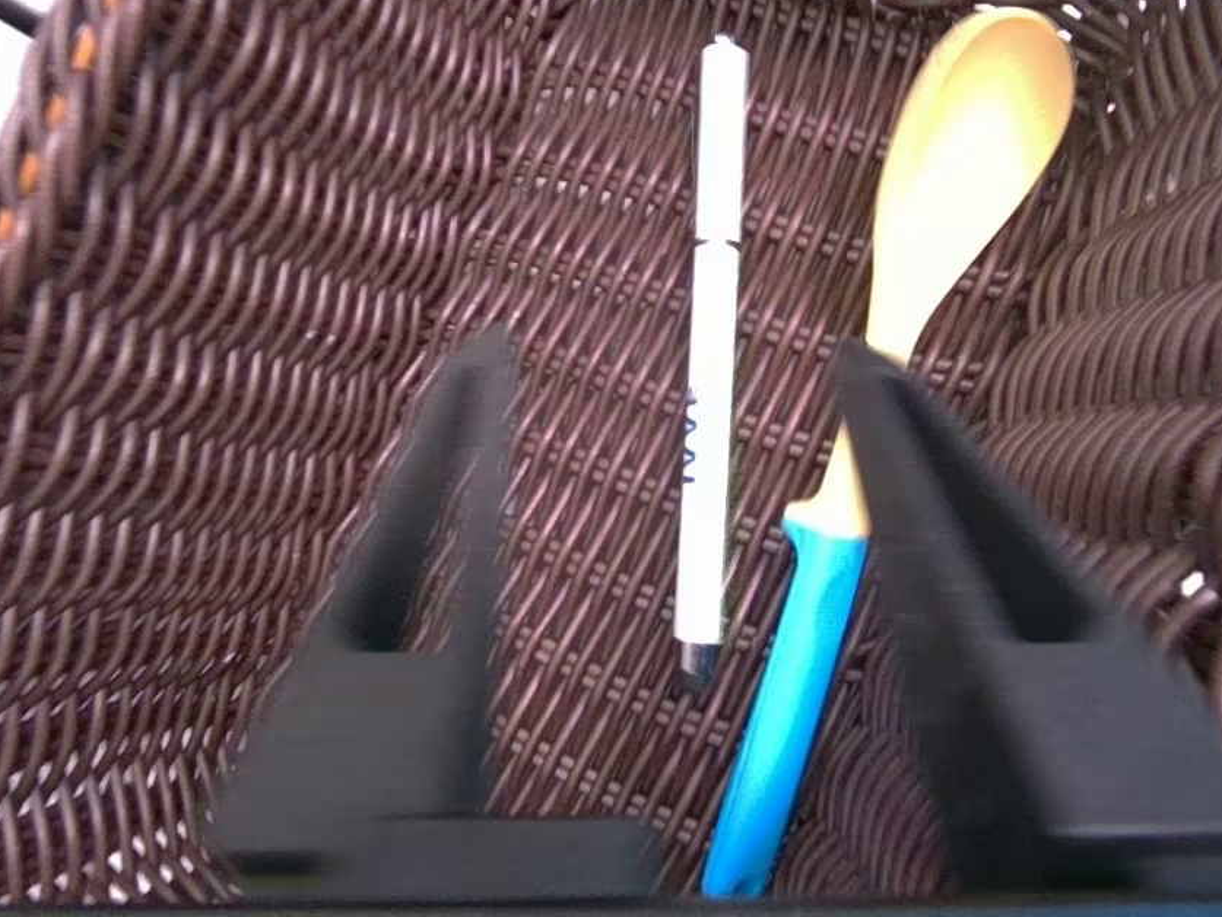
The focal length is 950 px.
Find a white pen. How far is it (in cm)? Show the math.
Position in the image: (713, 348)
Opposite edges: (697, 688), (725, 36)
Size in the image = √((725 − 697)² + (688 − 36)²) = 653 px
Physical size ≈ 14.5 cm
Distance from the camera = focal length × physical size / size in the image = 950 × 14.5 / 653 = 21.1 cm
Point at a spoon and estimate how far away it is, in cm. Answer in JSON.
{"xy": [923, 291], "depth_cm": 18.8}
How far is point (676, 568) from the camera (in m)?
0.205
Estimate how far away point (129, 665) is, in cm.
19.8
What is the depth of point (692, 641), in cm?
19.8
